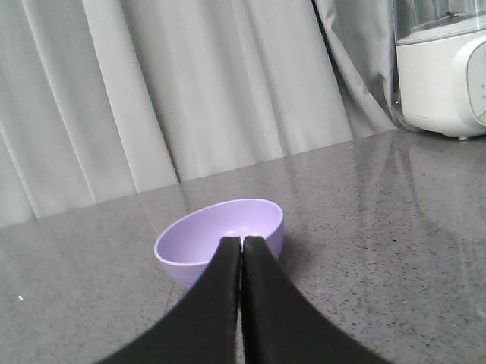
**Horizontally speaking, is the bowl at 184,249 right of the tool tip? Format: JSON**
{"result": false}

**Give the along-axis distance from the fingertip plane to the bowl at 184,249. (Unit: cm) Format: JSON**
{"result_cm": 25.3}

